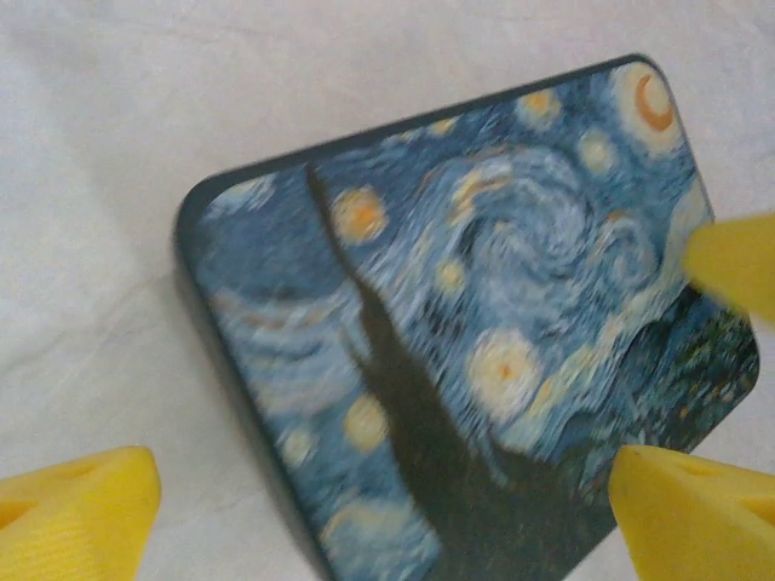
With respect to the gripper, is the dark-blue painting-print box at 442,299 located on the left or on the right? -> right
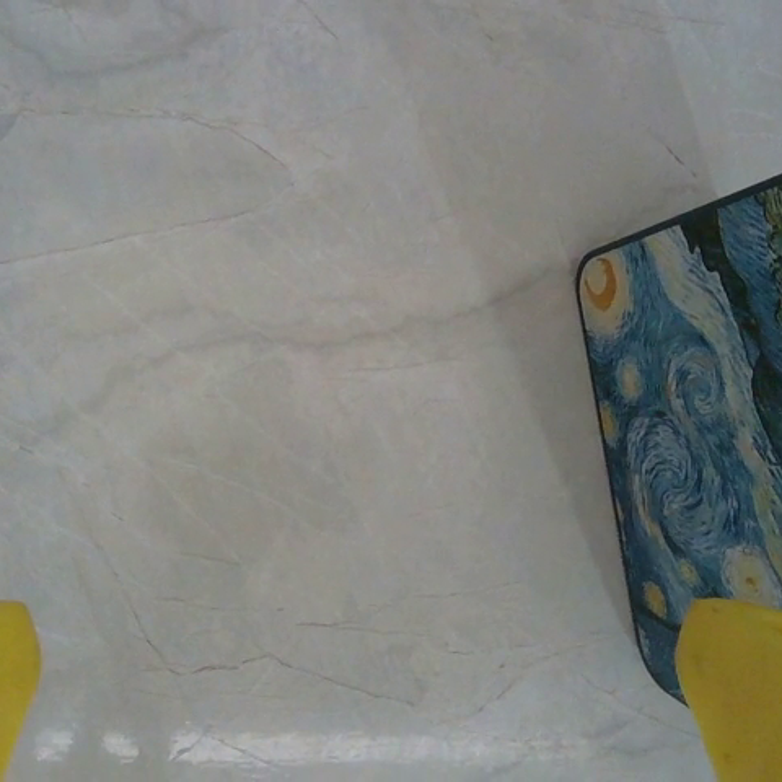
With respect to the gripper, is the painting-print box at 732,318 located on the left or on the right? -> right
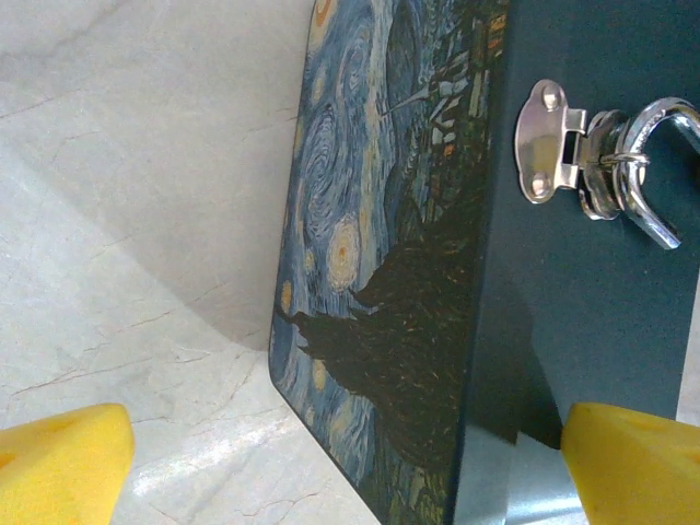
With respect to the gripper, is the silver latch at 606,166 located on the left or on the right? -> right
